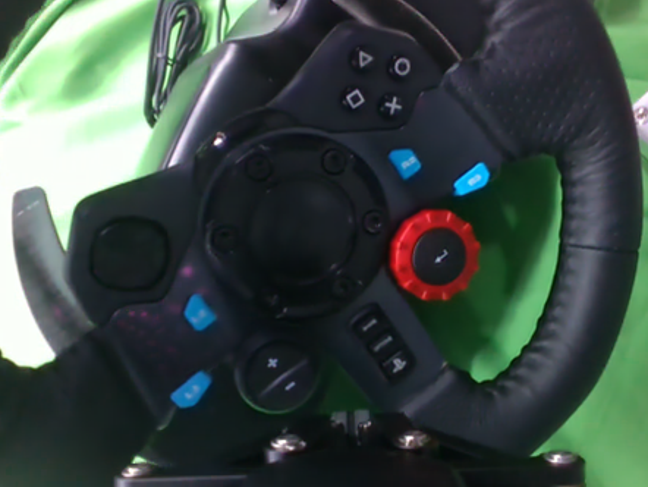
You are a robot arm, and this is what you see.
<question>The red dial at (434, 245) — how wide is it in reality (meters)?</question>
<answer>0.035 metres.</answer>
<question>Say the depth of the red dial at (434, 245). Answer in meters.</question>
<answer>0.258 metres.</answer>
